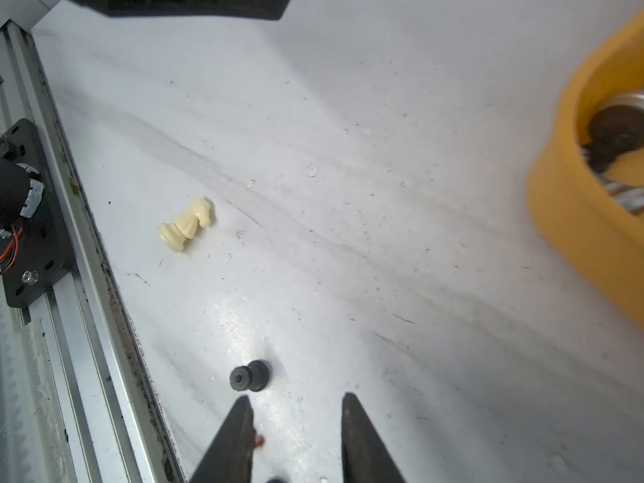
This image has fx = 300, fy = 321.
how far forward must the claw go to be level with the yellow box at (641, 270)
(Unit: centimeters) About 3.5 centimeters
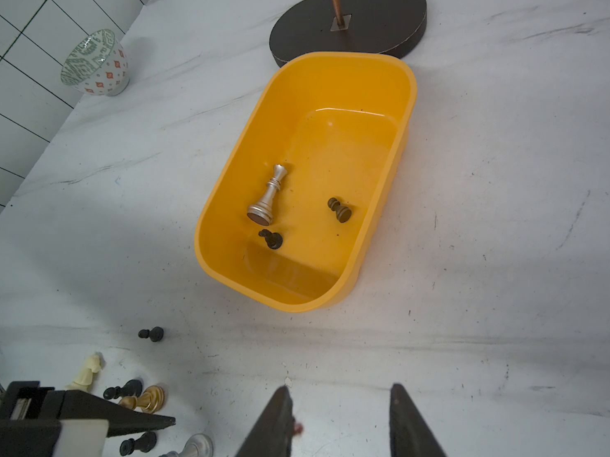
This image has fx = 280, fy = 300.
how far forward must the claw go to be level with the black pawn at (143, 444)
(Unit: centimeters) About 9.6 centimeters
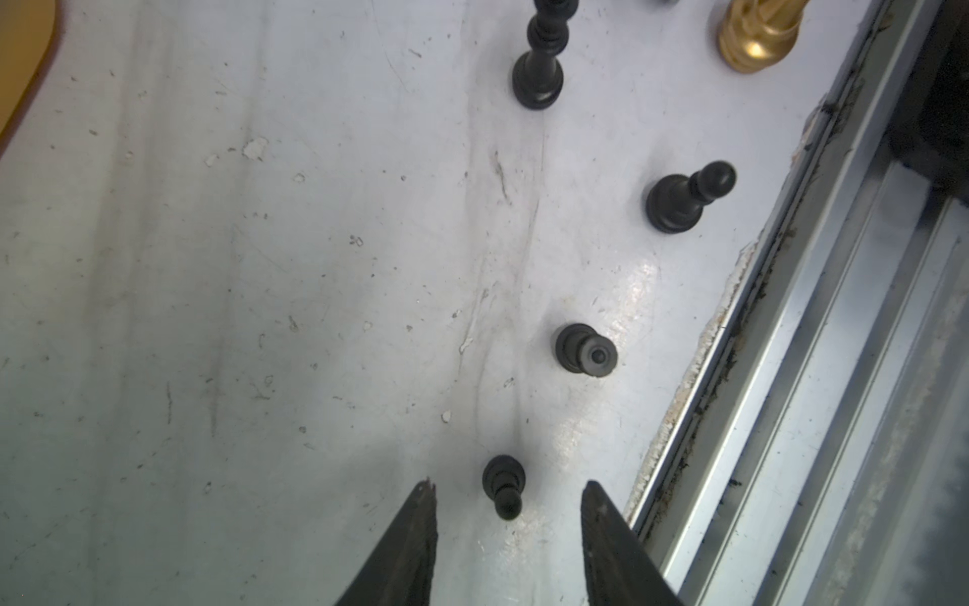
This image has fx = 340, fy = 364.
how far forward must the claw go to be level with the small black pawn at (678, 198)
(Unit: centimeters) About 6.2 centimeters
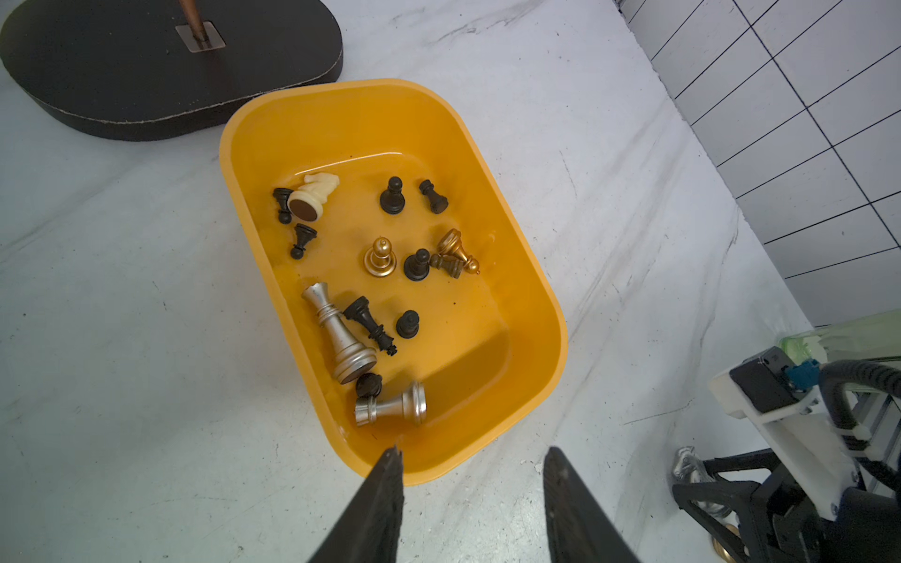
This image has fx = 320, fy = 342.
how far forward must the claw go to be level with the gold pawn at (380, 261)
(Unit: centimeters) About 15.9 centimeters
